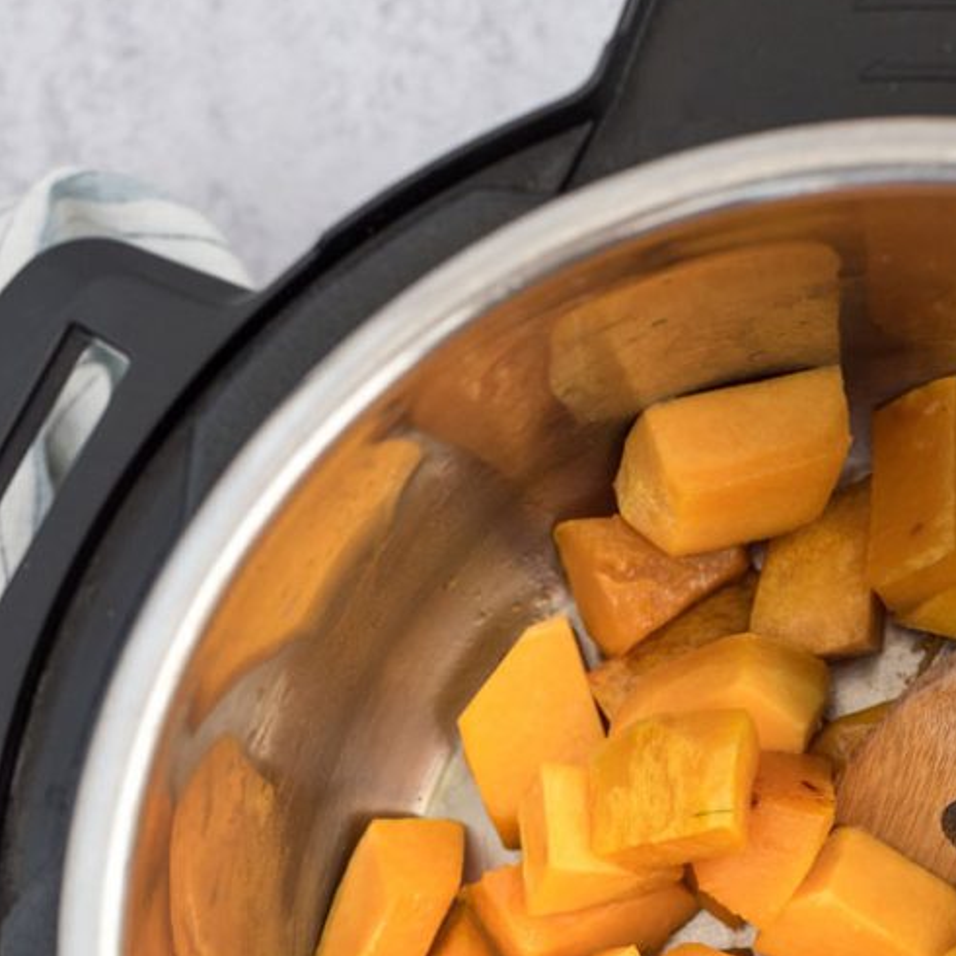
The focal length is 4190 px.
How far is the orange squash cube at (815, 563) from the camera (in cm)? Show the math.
Edges: (851, 487), (851, 660)
Real span ≈ 2.5 cm
Span in pixels = 660 - 487 = 173 px
Depth = focal length * real span / span in pixels = 4190 * 2.5 / 173 = 60.5 cm
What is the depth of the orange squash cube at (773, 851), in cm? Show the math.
Edges: (817, 758), (719, 913)
Real span ≈ 2.6 cm
Span in pixels = sqrt((817 - 719)^2 + (913 - 758)^2) = 183 px
Depth = focal length * real span / span in pixels = 4190 * 2.6 / 183 = 59.5 cm
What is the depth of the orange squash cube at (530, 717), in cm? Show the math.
Edges: (561, 616), (509, 846)
Real span ≈ 3.4 cm
Span in pixels = sqrt((561 - 509)^2 + (846 - 616)^2) = 236 px
Depth = focal length * real span / span in pixels = 4190 * 3.4 / 236 = 60.4 cm
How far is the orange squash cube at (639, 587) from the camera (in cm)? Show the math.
Edges: (558, 561), (747, 561)
Real span ≈ 2.7 cm
Span in pixels = 747 - 558 = 189 px
Depth = focal length * real span / span in pixels = 4190 * 2.7 / 189 = 59.9 cm
